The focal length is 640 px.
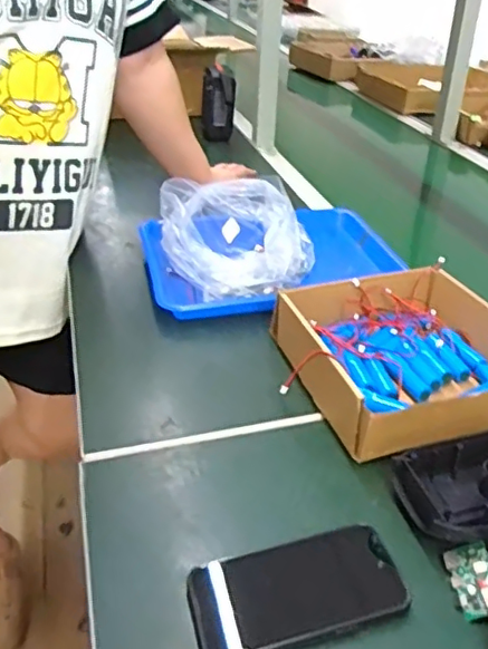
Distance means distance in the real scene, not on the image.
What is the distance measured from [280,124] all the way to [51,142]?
1.51 meters

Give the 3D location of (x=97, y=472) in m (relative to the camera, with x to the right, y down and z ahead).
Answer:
(-0.122, 0.123, 0.558)

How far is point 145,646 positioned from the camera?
43.8cm

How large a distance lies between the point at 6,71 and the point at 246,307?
37.9 centimetres

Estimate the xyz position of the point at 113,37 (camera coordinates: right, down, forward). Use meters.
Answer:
(-0.167, -0.370, 0.802)

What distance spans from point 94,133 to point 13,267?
0.20 metres

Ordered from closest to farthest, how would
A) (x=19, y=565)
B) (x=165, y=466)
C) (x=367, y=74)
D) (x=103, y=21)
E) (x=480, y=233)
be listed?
(x=165, y=466), (x=103, y=21), (x=19, y=565), (x=480, y=233), (x=367, y=74)

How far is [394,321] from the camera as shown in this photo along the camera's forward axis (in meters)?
0.72

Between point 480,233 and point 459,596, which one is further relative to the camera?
point 480,233

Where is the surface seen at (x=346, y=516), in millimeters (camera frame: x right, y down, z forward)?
(85, 157, 538)

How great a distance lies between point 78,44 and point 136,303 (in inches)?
12.64

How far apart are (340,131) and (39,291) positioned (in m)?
1.39

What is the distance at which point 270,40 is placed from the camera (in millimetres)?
1220

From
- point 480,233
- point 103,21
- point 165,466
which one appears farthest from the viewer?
point 480,233

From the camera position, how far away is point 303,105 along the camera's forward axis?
6.754ft

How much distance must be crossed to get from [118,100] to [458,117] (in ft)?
2.75

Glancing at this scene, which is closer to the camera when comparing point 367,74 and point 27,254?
point 27,254

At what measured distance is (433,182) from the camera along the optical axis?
152.0cm

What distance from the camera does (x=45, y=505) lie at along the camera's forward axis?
4.733 ft

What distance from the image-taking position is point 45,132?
0.76 metres

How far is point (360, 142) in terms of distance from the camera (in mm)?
1912

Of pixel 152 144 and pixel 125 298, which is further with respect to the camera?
pixel 152 144

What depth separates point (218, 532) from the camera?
0.52 m
